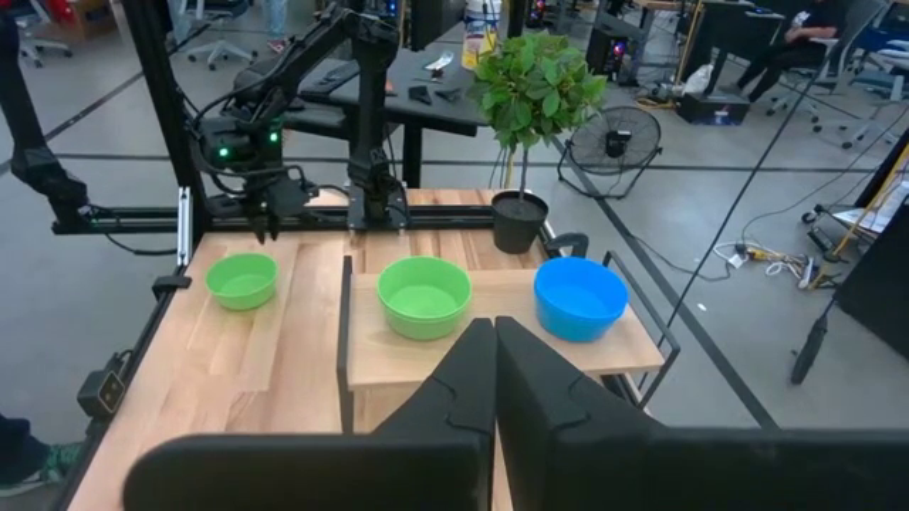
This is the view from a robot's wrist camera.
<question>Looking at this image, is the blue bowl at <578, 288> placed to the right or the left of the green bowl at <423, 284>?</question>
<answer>right</answer>
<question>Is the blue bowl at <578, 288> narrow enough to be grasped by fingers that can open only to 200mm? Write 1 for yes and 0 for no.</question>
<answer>1</answer>
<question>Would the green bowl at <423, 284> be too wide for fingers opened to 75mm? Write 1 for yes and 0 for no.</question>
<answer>1</answer>
